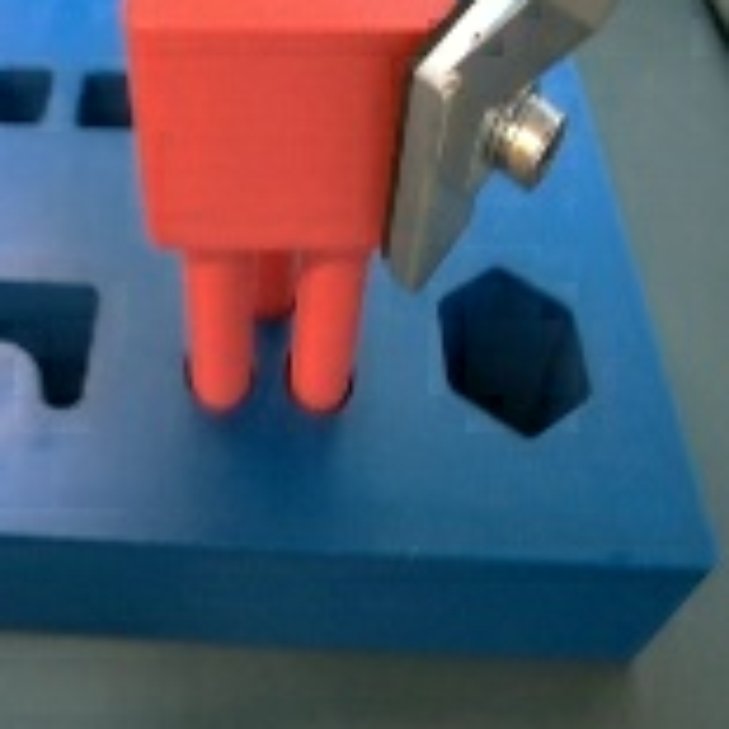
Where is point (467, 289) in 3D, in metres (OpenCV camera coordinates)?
(0.030, -0.017, 0.223)

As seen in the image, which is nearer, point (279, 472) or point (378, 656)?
point (279, 472)

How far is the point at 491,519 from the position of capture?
0.615ft

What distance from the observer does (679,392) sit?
27.9 centimetres

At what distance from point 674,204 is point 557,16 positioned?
24.3 cm

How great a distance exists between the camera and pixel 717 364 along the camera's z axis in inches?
11.30

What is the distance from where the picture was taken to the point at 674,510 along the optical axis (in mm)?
197

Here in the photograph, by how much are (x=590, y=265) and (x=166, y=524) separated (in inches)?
5.43

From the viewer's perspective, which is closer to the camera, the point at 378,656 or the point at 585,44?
the point at 378,656

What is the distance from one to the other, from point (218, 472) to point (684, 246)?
0.22 metres

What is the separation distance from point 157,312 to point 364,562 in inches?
2.97

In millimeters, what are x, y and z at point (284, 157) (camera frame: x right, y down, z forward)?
(-13, -26, 120)

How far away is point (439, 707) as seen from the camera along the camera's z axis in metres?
0.22

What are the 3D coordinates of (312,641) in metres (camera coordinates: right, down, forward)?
(-0.015, 0.058, 0.212)

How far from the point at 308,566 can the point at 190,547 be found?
0.094 ft

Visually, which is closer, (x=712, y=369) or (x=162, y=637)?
(x=162, y=637)

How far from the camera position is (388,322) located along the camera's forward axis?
21.0 cm

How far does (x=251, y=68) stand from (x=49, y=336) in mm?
132

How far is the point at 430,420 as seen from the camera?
0.647ft

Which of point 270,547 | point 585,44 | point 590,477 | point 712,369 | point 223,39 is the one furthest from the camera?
point 585,44

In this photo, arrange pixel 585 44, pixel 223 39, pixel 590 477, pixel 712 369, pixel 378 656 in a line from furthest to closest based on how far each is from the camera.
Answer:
pixel 585 44, pixel 712 369, pixel 378 656, pixel 590 477, pixel 223 39

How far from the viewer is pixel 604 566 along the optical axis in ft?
0.62

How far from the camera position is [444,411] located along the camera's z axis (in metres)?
0.20
